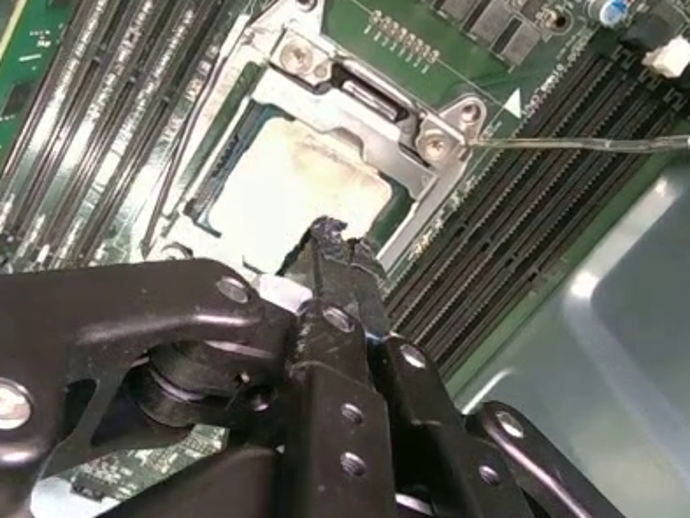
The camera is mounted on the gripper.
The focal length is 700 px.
Question: What is the depth value of the surface at (62,130) in mm? Tell me briefly.
Answer: Estimated at 188 mm.

Question: please estimate depth for the surface at (348,20)
(Unit: mm) Tell me briefly.
Answer: Its depth is about 189 mm.

Question: how far away is the surface at (111,315) from the camera in this shot
(Unit: mm) Tell me briefly.
Answer: About 89 mm from the camera.

Question: At what distance from the camera does the surface at (541,466) appear in mm? Tell me briefly.
Answer: I'd say 111 mm.

